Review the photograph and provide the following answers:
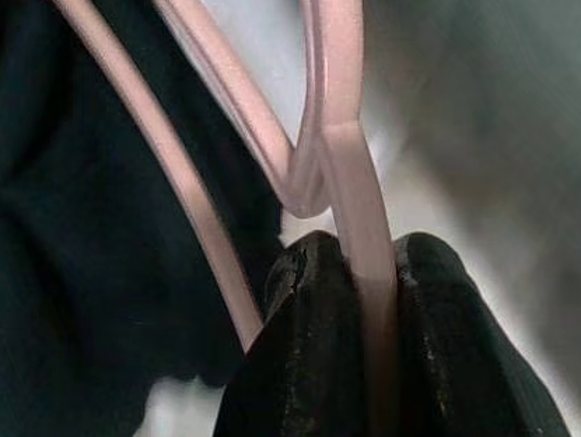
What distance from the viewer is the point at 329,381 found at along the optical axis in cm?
6.2

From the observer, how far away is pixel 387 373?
72mm

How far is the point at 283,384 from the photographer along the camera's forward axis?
0.062m

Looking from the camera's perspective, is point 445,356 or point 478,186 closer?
point 445,356

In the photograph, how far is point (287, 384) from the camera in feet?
0.202

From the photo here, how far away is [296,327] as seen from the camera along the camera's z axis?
0.069 m

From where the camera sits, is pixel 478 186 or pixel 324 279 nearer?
pixel 324 279

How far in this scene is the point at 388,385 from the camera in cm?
7.1

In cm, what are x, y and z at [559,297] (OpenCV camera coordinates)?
(40.5, 12.0, 83.2)

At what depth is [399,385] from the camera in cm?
7.1

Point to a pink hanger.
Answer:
(328, 101)

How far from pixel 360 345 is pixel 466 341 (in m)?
0.013

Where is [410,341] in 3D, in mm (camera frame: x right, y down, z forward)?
(15, 15, 70)

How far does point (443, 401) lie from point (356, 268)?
0.024m

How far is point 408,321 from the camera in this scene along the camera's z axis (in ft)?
0.238

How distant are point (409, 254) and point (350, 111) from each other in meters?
0.025
